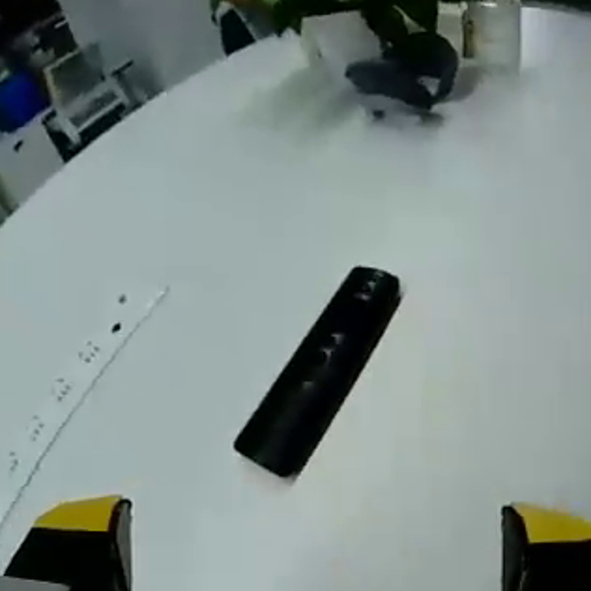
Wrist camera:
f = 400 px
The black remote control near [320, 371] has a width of 0.042 m.
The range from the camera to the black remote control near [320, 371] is 0.237 m.
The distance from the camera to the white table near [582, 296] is 0.239 m.
